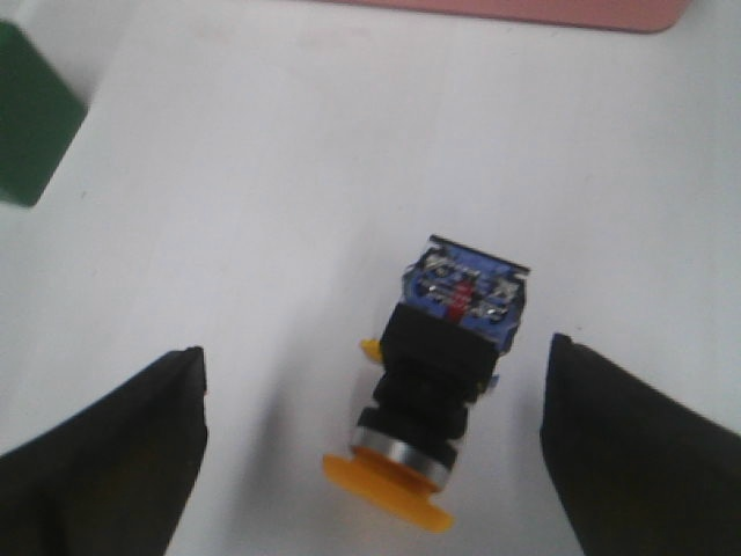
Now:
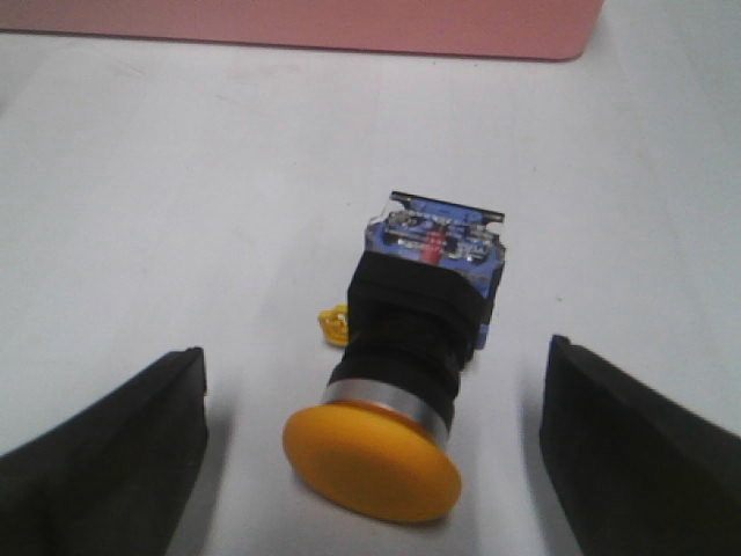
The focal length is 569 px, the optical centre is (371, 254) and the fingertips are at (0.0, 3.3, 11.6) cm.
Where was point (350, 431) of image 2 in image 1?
[361, 490]
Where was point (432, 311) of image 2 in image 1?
[446, 369]
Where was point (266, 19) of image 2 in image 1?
out of view
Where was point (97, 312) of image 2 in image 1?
[188, 306]
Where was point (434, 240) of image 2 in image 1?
[460, 295]
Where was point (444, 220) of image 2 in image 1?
[472, 272]
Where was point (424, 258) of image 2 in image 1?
[447, 316]
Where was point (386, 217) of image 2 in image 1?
[421, 263]
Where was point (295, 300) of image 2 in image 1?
[345, 310]
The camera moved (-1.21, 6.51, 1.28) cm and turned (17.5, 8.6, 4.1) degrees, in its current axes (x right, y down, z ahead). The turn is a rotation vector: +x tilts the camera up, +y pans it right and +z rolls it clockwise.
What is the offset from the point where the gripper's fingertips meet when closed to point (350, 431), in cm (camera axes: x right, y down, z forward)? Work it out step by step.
Same point in image 1: (361, 490)
Lens distortion: small
Without the rotation = (361, 490) rotated by (-17.5, -8.6, -4.1) degrees = (291, 741)
Parallax in y = 741 - 431 = 310 px
Pixels from centre = 741 - 254 = 487 px
Depth = (focal length * move down - pixels from centre * move ahead) / parallax = (569 * 6.51 - 487 * 1.28) / 310 = (3704.19 - 623.36) / 310 = 3080.83 / 310 = 9.9 cm
Right of the camera = (x - centre x) * depth / focal length = (350 - 371) * 9.9 / 569 = -0.4 cm
Down from the camera = (y - centre y) * depth / focal length = (431 - 254) * 9.9 / 569 = 3.1 cm
From the fingertips = (right, down, depth) - fingertips = (-0.4, 3.1, 9.9) - (0.0, 3.3, 11.6) = (-0.4, -0.2, -1.7) cm
Between the fingers? yes
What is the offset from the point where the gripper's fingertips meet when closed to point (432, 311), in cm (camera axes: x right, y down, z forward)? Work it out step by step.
Same point in image 1: (446, 369)
Lens distortion: small
Without the rotation = (446, 369) rotated by (-17.5, -8.6, -4.1) degrees = (379, 563)
Parallax in y = 563 - 311 = 252 px
Pixels from centre = 563 - 254 = 309 px
Depth = (focal length * move down - pixels from centre * move ahead) / parallax = (569 * 6.51 - 309 * 1.28) / 252 = (3704.19 - 395.52) / 252 = 3308.67 / 252 = 13.1 cm
Right of the camera = (x - centre x) * depth / focal length = (432 - 371) * 13.1 / 569 = 1.4 cm
Down from the camera = (y - centre y) * depth / focal length = (311 - 254) * 13.1 / 569 = 1.3 cm
From the fingertips = (right, down, depth) - fingertips = (1.4, 1.3, 13.1) - (0.0, 3.3, 11.6) = (1.4, -2.0, 1.5) cm
Between the fingers? no
